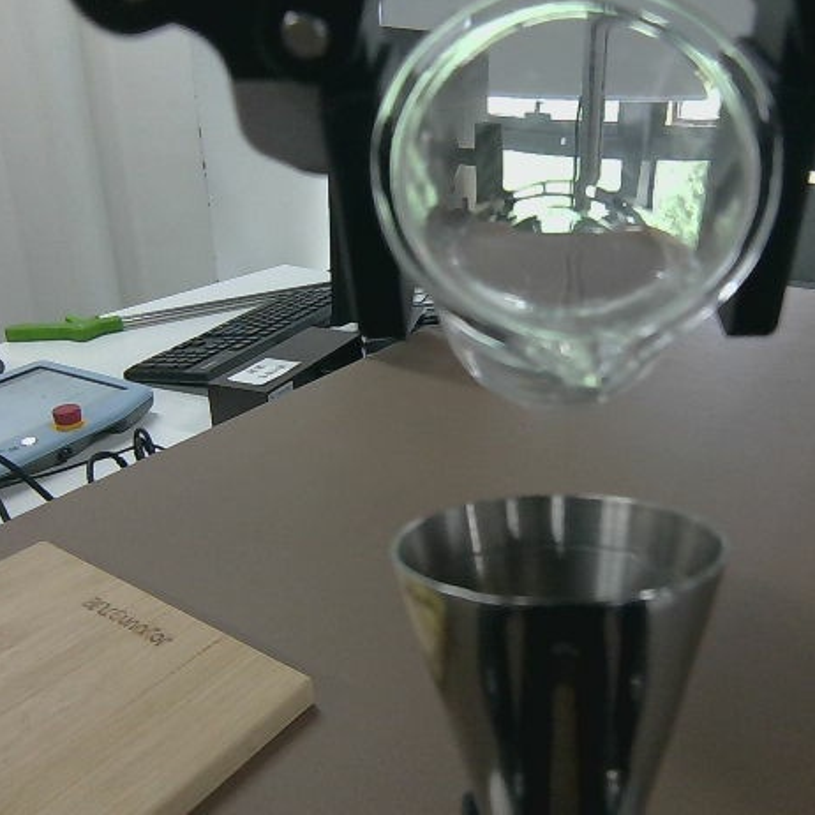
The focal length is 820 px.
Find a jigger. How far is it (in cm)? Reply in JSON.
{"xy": [558, 607], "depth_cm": 9.7}
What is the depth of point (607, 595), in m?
0.136
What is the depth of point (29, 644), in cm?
43.9
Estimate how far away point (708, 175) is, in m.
0.103
